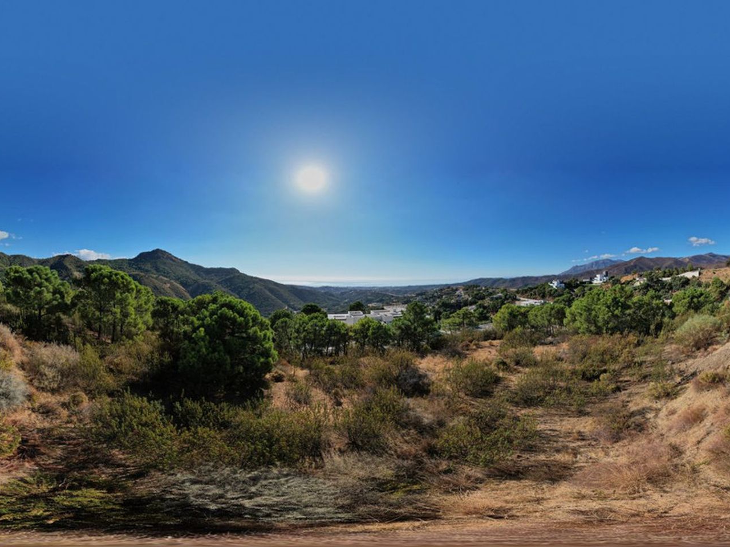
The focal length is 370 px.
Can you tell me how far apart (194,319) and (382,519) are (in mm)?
10335

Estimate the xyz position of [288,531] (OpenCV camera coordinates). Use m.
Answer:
(-0.86, 3.04, 4.44)

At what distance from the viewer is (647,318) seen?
20.6 meters

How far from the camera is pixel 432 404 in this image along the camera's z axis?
37.4 feet

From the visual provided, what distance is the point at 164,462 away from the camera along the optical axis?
7.64 m

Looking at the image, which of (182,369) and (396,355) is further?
(396,355)

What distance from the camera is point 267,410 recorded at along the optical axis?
10972mm

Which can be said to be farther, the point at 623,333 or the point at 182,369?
the point at 623,333

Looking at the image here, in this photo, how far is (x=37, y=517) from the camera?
523cm

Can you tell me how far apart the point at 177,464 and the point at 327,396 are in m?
5.74

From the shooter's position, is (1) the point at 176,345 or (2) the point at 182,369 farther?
(1) the point at 176,345

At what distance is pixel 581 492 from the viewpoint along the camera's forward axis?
6383mm

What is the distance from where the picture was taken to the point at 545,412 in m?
11.1

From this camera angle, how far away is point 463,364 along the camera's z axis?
54.7 feet

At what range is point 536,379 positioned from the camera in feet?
42.5

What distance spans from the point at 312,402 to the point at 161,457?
16.8 feet

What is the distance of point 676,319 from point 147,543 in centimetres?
2599

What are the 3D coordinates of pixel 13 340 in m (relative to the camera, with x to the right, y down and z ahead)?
(-11.59, 2.27, 13.33)

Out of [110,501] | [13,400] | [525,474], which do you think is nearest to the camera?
[110,501]

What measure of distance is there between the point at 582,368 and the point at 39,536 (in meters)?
16.0

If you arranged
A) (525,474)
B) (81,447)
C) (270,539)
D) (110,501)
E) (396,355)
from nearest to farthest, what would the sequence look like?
(270,539) < (110,501) < (525,474) < (81,447) < (396,355)

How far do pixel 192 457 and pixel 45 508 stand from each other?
2.47m

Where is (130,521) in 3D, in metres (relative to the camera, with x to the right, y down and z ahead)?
(-2.97, 3.19, 5.01)
